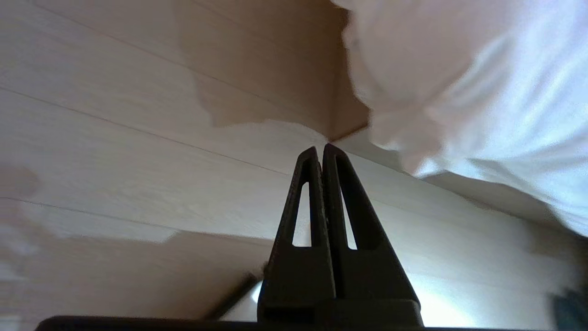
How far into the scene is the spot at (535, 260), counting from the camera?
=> around 1.367 m
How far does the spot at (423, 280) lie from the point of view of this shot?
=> around 1.021 m
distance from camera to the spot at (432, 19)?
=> around 0.348 m
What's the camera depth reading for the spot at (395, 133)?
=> around 0.460 m
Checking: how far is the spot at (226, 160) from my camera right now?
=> around 0.765 m
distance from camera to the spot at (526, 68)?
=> around 0.329 m
